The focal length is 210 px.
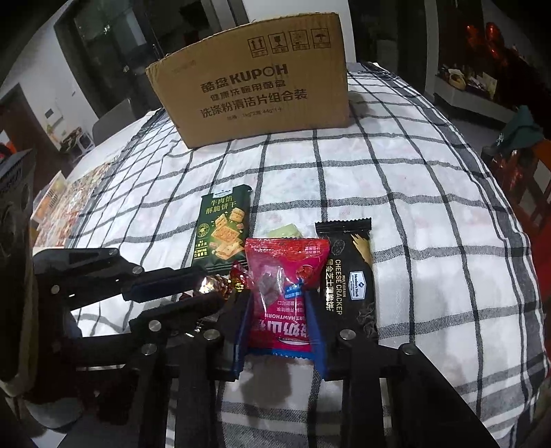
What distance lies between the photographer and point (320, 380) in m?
0.106

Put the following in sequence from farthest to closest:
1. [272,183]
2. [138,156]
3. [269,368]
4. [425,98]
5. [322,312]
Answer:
[138,156] → [425,98] → [272,183] → [269,368] → [322,312]

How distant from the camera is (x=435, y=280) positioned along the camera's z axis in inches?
4.67

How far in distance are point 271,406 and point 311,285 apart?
83 mm

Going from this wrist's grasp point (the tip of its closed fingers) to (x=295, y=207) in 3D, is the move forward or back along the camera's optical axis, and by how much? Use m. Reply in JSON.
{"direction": "forward", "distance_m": 0.052}

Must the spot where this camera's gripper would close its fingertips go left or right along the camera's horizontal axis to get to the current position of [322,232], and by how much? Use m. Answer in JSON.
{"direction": "right", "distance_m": 0.030}

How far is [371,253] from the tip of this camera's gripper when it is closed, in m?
0.069

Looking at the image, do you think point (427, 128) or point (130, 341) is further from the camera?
point (427, 128)

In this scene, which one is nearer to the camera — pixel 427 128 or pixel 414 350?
pixel 414 350

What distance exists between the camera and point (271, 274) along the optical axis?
12.6 centimetres

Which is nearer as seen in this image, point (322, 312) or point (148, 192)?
point (322, 312)

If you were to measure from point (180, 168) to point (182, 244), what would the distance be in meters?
0.137

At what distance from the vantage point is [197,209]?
0.208 meters

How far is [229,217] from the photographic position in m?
0.175

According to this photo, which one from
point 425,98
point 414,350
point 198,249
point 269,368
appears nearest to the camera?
point 414,350

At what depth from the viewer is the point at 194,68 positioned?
16.9 centimetres

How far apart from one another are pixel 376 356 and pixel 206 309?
95 mm

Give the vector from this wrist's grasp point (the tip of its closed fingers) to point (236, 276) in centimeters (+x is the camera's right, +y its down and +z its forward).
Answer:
(-3.0, -1.0, 1.3)

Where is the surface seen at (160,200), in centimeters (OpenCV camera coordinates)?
(-14.9, -4.7, 23.5)

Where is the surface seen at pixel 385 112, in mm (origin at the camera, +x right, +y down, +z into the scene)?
(157, -183, 243)

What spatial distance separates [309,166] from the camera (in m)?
0.205

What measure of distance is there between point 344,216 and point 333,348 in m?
0.115

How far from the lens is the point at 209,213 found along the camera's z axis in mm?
184

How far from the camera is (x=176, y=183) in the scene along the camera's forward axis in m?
0.246

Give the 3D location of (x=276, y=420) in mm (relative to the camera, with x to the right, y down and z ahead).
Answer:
(-1, 113, 95)

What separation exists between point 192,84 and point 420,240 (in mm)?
285

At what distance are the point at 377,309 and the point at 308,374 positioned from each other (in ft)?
0.192
